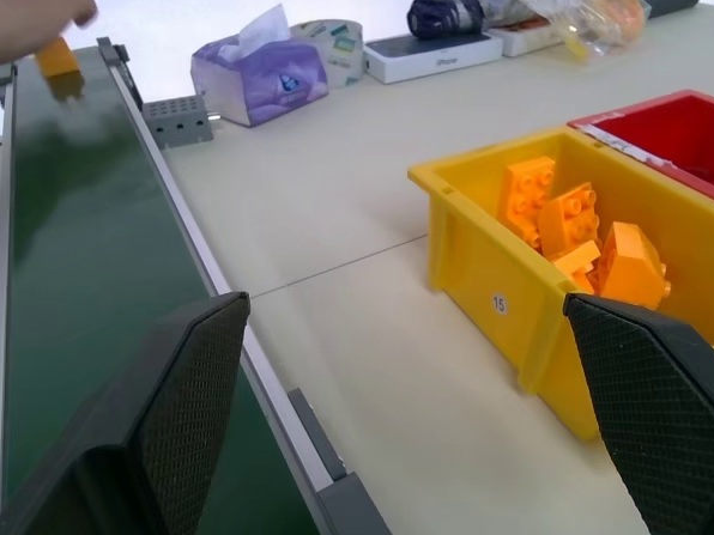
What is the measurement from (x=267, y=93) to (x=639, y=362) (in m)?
0.49

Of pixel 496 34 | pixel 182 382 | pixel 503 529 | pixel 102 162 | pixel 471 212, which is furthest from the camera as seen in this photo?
pixel 496 34

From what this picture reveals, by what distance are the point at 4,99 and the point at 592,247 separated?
47.3 centimetres

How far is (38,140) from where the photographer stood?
0.33 metres

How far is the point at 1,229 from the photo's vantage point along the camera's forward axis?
0.805 ft

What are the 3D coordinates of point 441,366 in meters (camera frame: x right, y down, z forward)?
(0.045, 0.053, 0.253)

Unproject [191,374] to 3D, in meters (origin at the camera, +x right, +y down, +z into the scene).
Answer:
(-0.025, 0.016, 0.071)

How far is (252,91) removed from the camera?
49.2 cm

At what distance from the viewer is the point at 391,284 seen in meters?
0.31

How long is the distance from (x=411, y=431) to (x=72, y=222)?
7.85 inches

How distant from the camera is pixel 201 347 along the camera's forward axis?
0.251 feet

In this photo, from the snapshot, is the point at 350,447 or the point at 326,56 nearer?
the point at 350,447

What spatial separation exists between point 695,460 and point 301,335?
229 mm

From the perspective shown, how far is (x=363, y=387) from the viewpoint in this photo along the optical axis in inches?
9.63

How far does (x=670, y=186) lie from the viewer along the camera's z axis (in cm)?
24.9

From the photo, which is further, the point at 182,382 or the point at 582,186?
the point at 582,186

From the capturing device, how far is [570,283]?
19.4 cm
